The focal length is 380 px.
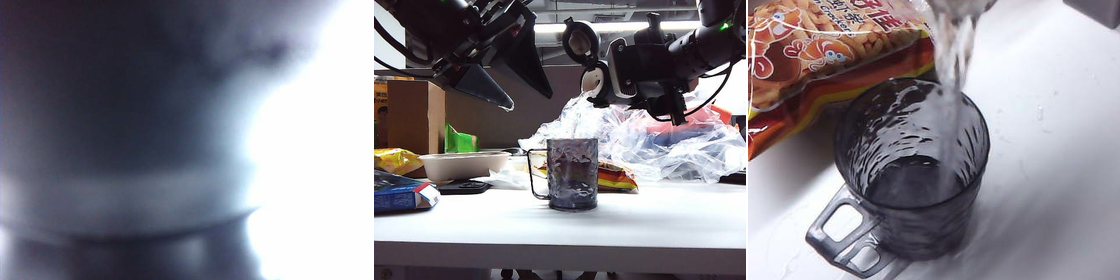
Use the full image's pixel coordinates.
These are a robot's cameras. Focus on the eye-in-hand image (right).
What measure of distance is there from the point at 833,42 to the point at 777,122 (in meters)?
0.065

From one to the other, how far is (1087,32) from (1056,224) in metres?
0.200

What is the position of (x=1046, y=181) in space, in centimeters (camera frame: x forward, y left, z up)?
(28.0, -8.5, -3.1)

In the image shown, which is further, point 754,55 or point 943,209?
point 754,55

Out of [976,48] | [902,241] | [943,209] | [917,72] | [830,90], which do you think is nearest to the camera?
[943,209]

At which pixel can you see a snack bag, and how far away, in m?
(806, 45), 0.258 m

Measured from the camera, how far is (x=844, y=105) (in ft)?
0.984

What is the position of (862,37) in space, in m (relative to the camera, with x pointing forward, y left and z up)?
(0.277, 0.050, 0.073)

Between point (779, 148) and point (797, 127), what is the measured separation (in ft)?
0.135

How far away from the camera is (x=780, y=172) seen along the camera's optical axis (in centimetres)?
28.3

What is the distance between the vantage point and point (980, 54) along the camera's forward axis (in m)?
0.346

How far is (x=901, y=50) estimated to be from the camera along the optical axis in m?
0.297

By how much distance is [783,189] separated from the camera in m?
0.276

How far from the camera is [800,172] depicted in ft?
0.930

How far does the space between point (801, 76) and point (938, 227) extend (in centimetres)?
13.4

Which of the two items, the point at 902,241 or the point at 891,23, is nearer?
the point at 902,241

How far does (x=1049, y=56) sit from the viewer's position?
0.345 m

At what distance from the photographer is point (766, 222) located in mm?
264
